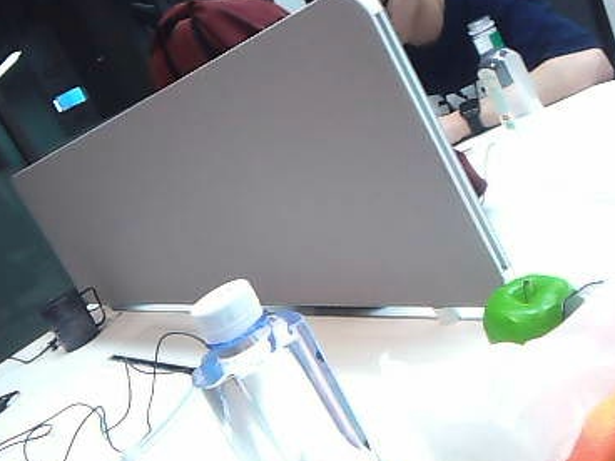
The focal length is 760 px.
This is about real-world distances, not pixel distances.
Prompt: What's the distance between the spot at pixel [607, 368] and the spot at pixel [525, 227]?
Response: ~50 cm

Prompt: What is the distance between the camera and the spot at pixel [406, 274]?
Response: Looks like 78 cm.

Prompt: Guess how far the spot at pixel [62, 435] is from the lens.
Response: About 104 cm.

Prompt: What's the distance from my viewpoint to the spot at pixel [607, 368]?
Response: It's roughly 41 cm from the lens.

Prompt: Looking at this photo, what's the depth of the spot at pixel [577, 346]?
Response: Estimated at 42 cm.

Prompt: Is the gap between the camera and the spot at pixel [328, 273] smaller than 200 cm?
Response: Yes.

